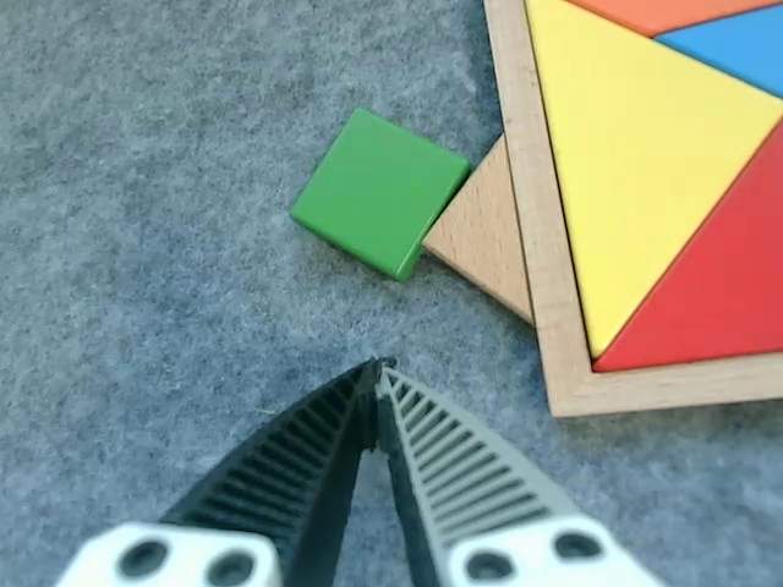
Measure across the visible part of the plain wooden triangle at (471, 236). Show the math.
Real size ≈ 2.4 cm
Opposite edges: (422, 244), (518, 229)
Apparent size = √((518 − 422)² + (244 − 229)²) = 97 px
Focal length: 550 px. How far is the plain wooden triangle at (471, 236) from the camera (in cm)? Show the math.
Depth = focal length × real size / apparent size = 550 × 2.4 / 97 = 13.6 cm
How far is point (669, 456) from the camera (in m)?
0.127
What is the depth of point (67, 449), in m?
0.169
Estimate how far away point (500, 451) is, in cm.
9.5
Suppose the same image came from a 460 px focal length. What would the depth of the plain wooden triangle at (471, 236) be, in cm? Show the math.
Depth = focal length × real size / apparent size = 460 × 2.4 / 97 = 11.4 cm
